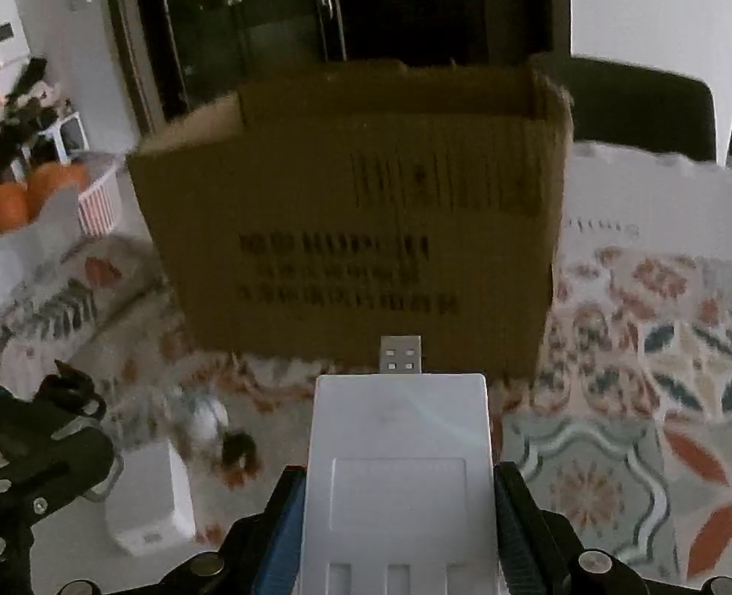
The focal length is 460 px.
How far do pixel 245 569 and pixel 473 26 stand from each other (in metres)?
1.65

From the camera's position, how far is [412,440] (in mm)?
112

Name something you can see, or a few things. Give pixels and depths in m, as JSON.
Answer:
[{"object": "small white box", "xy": [152, 505], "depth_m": 0.195}, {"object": "cardboard box", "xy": [361, 217], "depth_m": 0.216}, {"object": "white charger", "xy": [400, 508], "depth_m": 0.101}, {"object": "patterned cloth", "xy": [727, 441], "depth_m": 0.193}]

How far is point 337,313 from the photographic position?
0.26 m

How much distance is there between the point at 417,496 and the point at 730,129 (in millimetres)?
1690

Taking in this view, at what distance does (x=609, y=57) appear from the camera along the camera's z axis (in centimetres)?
111.9

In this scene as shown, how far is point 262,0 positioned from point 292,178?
5.060 feet

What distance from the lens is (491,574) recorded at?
0.09 metres

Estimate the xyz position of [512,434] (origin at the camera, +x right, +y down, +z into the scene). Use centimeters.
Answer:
(7.7, 7.1, 22.7)

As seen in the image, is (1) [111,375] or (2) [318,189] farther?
(1) [111,375]

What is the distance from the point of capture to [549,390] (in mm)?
247

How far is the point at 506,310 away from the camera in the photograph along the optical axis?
22.8 cm

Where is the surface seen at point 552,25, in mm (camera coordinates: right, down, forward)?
(523, -827, 1110)

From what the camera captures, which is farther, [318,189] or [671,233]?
[671,233]

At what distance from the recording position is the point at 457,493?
0.10 m

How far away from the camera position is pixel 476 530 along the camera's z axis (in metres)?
0.10

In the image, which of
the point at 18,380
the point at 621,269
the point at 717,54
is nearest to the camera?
the point at 18,380

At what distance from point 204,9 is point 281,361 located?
1.66 metres
